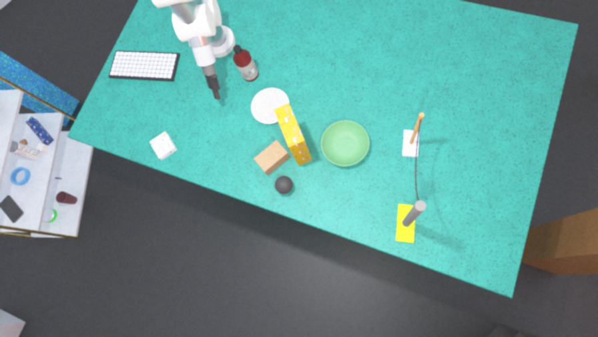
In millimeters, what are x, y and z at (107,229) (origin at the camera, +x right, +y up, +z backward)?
(-1119, -357, -2282)

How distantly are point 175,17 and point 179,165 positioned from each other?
0.547m

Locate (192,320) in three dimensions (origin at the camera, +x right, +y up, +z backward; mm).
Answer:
(-565, -806, -2069)

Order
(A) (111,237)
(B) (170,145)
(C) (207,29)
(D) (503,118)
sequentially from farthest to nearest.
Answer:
(A) (111,237) → (B) (170,145) → (D) (503,118) → (C) (207,29)

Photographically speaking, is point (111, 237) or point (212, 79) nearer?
point (212, 79)

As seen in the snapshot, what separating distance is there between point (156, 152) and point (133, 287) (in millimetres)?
1027

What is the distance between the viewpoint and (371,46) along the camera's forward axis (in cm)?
154.5

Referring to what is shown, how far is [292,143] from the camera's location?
1248 mm

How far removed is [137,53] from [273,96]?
0.650 metres

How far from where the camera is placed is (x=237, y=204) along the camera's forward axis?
2.206 metres

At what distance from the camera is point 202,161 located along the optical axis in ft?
4.981

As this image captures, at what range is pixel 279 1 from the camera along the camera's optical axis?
1668 millimetres

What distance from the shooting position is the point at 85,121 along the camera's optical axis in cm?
164.9

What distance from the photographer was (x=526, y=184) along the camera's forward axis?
1.318m

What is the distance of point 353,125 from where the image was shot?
143.7cm

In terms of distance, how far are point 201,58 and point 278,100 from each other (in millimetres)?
333

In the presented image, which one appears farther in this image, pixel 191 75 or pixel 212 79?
pixel 191 75

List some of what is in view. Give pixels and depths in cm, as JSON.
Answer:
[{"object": "box", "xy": [271, 158], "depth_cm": 141.7}, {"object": "plate", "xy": [267, 103], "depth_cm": 153.9}, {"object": "bowl", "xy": [345, 143], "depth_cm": 144.8}, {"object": "bottle", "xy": [245, 63], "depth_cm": 145.6}]
